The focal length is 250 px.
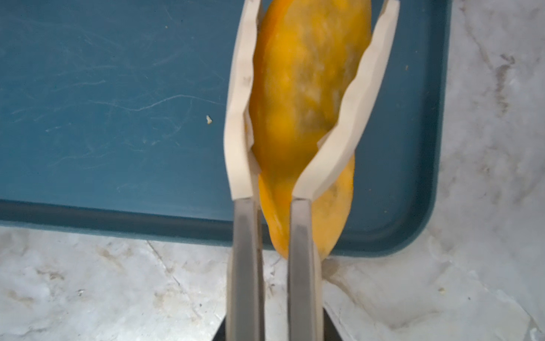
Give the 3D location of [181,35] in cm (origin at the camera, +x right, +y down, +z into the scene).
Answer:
(-5.1, -7.0, 14.3)

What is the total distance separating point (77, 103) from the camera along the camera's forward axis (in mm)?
141

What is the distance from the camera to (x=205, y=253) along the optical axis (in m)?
0.145

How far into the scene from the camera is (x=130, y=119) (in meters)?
0.141

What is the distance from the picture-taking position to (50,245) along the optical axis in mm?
144

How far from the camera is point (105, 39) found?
142mm

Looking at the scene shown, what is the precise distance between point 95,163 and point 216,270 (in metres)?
0.088

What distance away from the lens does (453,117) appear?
0.151 meters

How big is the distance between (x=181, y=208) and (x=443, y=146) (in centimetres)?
15.9

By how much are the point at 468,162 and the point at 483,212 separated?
1.17 inches

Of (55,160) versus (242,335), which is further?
(55,160)

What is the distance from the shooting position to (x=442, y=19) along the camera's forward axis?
0.462 feet

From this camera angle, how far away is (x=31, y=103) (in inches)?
5.54

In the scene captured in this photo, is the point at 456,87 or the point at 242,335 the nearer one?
the point at 242,335

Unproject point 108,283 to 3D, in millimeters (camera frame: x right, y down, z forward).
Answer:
(-94, 61, 144)

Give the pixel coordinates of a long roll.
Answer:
(307, 84)
